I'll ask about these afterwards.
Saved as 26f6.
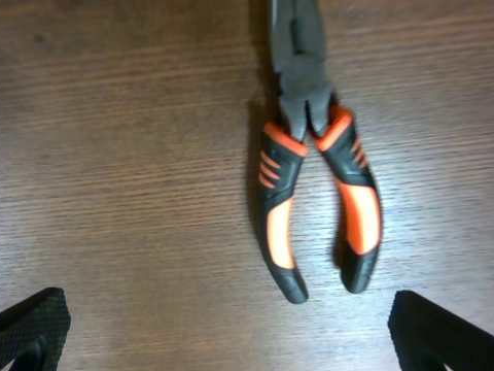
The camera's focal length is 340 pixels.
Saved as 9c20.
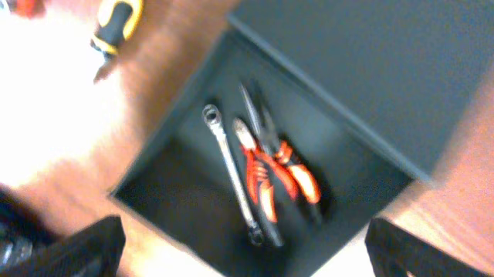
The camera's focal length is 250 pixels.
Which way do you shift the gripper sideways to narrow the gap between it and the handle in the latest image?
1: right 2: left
2
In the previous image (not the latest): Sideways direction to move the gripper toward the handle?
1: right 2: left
1
